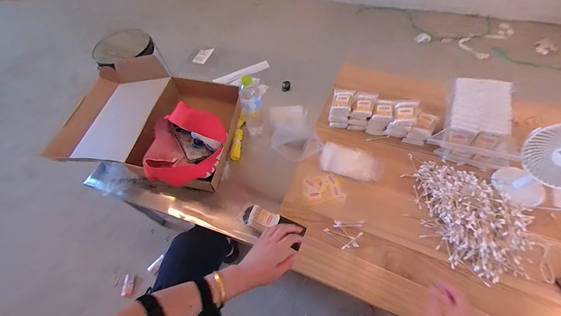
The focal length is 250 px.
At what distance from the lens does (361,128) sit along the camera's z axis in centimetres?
79.5

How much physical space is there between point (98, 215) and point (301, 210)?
1.185 metres

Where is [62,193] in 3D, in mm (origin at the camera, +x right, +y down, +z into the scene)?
(-1026, 169, 1155)

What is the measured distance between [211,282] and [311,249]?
0.262 m

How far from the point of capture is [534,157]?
56.6 centimetres

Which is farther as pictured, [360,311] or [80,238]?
[80,238]

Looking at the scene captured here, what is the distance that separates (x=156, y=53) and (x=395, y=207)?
152.9 centimetres

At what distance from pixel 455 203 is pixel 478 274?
0.166 m

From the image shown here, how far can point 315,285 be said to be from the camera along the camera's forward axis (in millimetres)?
1051

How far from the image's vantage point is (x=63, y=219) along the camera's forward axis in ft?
4.037

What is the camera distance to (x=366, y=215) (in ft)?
2.134

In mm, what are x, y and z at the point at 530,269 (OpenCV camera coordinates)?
(574, 255, 563)

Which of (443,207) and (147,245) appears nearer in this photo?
(443,207)

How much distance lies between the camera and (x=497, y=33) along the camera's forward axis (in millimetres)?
1855

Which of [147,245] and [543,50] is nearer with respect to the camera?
[147,245]

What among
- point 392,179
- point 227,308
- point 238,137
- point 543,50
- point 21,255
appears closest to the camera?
point 392,179

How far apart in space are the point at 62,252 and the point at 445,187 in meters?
1.722

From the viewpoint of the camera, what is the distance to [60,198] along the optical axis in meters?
1.164

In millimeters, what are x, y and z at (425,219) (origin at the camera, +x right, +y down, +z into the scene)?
(374, 157, 631)

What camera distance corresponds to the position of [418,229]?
2.030ft

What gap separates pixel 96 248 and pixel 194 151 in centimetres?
96.9

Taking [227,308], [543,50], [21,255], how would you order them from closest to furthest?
[227,308]
[21,255]
[543,50]

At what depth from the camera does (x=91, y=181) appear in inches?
34.21
